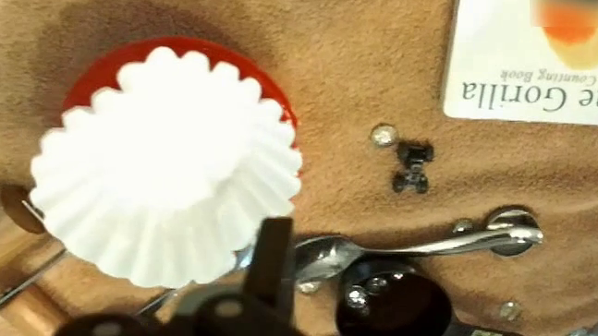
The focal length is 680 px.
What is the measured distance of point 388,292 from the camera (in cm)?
53.1

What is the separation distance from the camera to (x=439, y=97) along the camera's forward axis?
478 mm

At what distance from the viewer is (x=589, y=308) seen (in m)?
0.57

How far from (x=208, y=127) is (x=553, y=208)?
275 mm

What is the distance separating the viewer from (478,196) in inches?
20.01

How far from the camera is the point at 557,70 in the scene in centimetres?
46.6

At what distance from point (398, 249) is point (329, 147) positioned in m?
0.10

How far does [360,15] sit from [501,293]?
0.26 metres

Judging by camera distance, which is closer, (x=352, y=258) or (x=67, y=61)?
(x=67, y=61)

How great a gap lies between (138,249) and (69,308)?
12.0cm

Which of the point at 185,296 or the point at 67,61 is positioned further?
the point at 185,296

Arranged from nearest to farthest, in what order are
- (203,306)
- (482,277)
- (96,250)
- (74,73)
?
(203,306) < (96,250) < (74,73) < (482,277)

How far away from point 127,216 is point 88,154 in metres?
0.06

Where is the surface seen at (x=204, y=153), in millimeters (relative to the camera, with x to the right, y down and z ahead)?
(-62, -9, 455)

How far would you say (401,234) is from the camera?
52.1cm

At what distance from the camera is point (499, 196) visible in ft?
1.67

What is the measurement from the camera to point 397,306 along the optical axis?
21.11 inches

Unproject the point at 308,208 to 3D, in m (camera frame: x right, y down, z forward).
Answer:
(0.007, 0.030, 0.503)

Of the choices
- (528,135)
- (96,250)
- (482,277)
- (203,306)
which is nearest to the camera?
(203,306)

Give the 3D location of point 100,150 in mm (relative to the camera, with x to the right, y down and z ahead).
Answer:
(-116, -10, 406)

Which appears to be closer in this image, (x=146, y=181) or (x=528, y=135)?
(x=146, y=181)

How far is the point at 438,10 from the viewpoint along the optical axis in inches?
17.88

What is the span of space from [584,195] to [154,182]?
0.32 meters
